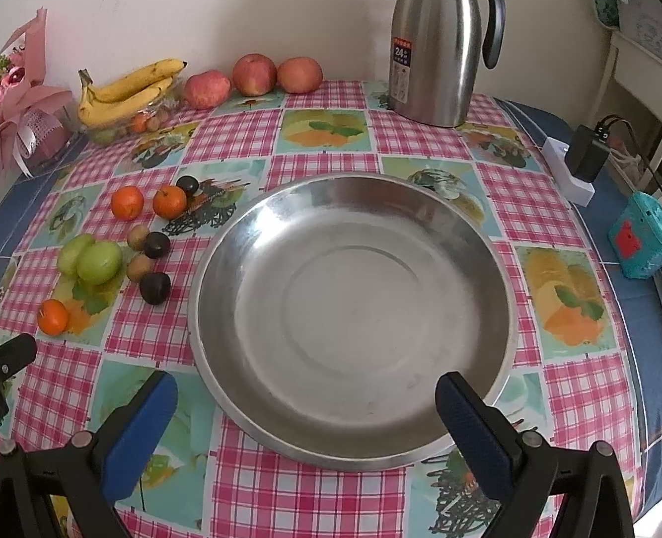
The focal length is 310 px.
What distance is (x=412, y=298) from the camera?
0.233 metres

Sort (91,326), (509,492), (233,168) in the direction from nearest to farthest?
(509,492) → (91,326) → (233,168)

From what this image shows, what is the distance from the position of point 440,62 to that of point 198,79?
0.368 metres

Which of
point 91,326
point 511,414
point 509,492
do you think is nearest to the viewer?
point 509,492

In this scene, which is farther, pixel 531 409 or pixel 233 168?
pixel 233 168

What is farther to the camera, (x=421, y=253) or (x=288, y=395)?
(x=421, y=253)

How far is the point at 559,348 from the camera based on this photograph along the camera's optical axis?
7.97 inches

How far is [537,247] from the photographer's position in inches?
10.35

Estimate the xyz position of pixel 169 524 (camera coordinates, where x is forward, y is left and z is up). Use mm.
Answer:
(128, 105, -172)

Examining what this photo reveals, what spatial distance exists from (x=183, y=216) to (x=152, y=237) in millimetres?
51

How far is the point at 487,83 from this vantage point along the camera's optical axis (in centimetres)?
45.6

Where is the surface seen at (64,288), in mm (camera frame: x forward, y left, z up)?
(241, 294, -17)

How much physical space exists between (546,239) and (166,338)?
0.380 m

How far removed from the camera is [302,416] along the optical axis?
0.181m

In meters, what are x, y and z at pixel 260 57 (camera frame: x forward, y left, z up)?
(0.414, 0.108, 0.360)

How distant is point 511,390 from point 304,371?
0.158 m

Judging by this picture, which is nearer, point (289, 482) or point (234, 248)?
point (289, 482)

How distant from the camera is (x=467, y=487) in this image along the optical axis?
0.485 ft

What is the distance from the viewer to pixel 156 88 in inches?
15.02

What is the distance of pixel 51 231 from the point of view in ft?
0.964

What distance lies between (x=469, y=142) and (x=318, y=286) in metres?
0.302

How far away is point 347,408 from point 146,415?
14.2 cm

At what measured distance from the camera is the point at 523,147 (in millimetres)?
367
